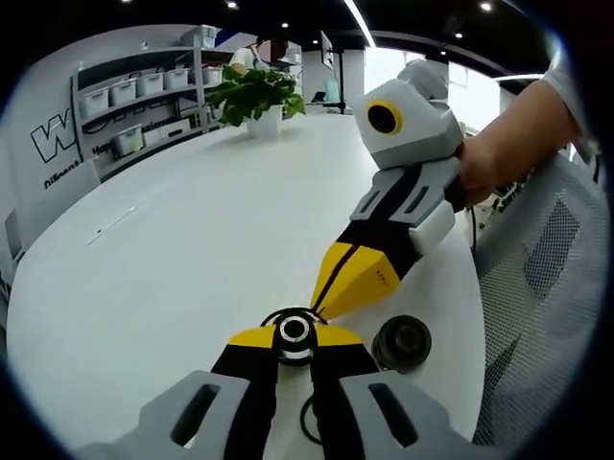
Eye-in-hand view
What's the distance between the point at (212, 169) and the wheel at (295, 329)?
about 443 millimeters
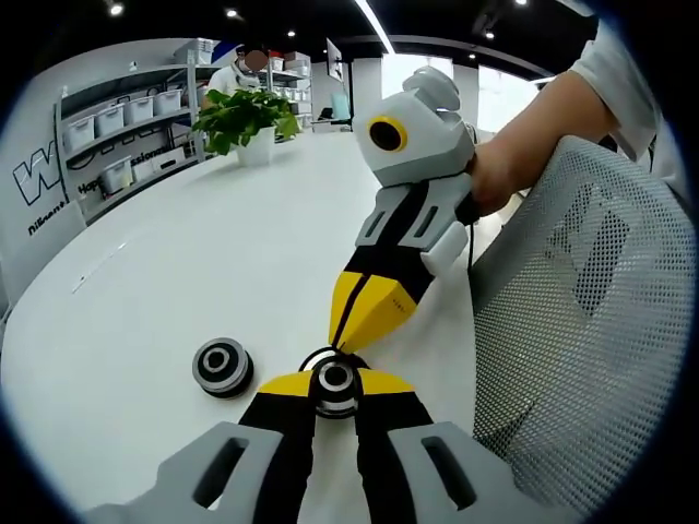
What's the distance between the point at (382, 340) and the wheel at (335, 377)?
about 53 millimeters
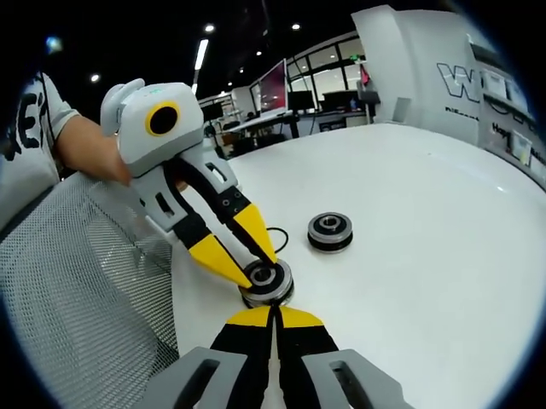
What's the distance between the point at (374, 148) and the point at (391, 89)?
about 2128 millimeters
